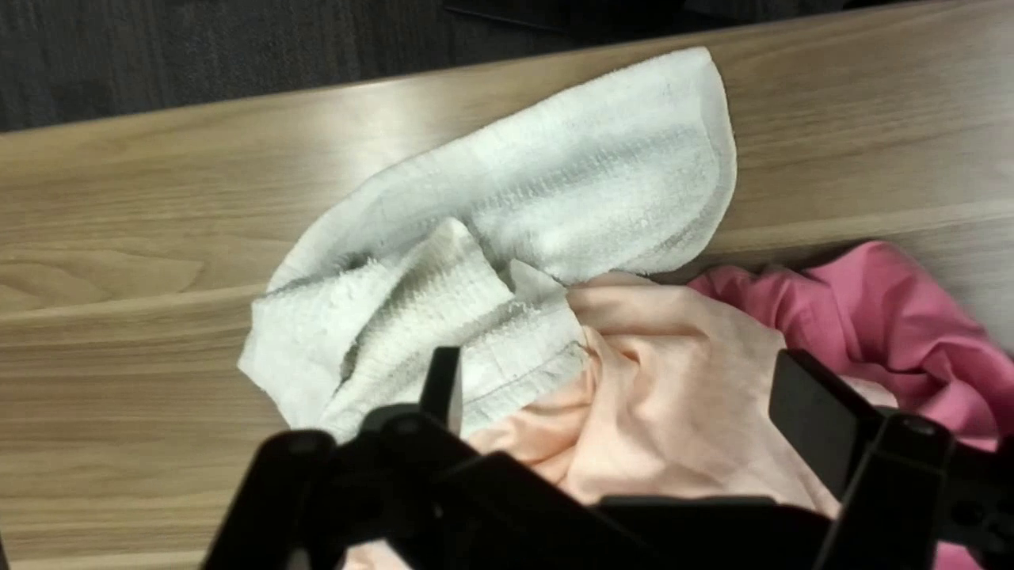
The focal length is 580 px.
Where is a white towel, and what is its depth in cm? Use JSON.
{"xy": [579, 191], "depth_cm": 30.1}
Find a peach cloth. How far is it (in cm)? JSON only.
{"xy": [656, 428], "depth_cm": 27.1}
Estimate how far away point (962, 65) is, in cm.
30.2
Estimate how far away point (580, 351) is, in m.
0.277
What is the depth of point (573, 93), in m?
0.313
